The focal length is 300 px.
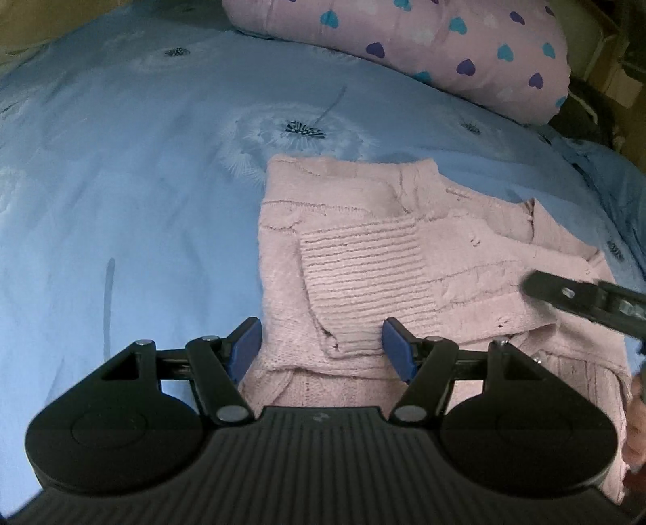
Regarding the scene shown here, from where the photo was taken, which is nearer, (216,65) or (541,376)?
(541,376)

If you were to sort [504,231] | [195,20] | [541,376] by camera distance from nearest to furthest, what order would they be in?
1. [541,376]
2. [504,231]
3. [195,20]

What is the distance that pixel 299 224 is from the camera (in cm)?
19.9

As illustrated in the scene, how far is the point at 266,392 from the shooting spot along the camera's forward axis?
14.1cm

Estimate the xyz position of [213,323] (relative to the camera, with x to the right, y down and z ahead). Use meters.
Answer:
(-0.067, 0.043, 0.173)

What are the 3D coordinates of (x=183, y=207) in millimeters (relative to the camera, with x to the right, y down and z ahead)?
(-112, -36, 222)

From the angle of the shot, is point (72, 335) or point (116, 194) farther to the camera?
point (116, 194)

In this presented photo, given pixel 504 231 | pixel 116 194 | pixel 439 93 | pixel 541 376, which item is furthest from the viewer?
pixel 439 93

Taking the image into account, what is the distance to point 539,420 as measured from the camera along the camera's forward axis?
0.047 m

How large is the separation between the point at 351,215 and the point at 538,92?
676 mm

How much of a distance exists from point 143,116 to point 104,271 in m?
0.220

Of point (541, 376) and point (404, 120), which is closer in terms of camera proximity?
point (541, 376)

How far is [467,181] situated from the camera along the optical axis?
338 millimetres

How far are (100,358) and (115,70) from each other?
0.510 m

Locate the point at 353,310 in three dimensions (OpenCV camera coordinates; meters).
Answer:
(0.017, 0.033, 0.170)

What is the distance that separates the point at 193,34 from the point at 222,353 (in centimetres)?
77.2

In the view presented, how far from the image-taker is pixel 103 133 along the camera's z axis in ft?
0.852

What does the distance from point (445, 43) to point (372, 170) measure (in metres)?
0.457

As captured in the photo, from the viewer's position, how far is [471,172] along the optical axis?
0.356 m

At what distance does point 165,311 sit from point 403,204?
0.216 m

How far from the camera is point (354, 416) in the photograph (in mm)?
60

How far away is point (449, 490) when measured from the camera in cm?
3.6

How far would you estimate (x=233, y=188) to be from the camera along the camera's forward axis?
24.5 cm
